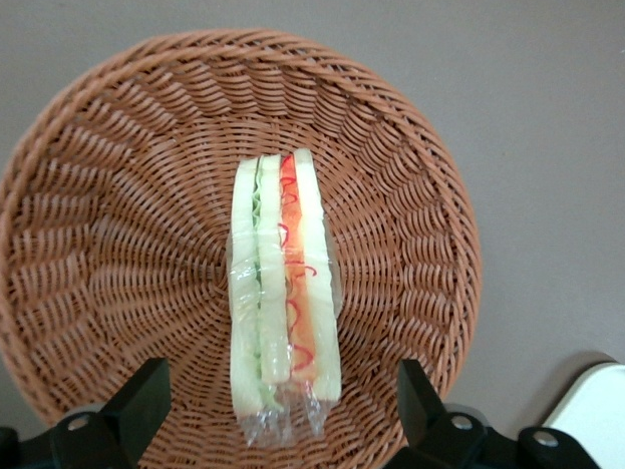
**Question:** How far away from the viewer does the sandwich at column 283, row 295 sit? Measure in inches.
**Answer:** approximately 7.1 inches

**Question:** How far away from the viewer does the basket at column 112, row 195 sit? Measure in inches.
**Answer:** approximately 10.4 inches

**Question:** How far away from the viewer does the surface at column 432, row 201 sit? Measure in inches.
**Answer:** approximately 9.4 inches

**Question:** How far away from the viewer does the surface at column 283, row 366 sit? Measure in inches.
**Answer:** approximately 6.5 inches

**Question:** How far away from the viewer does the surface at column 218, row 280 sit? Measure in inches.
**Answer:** approximately 10.7 inches

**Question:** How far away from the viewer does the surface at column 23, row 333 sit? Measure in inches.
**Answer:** approximately 9.2 inches

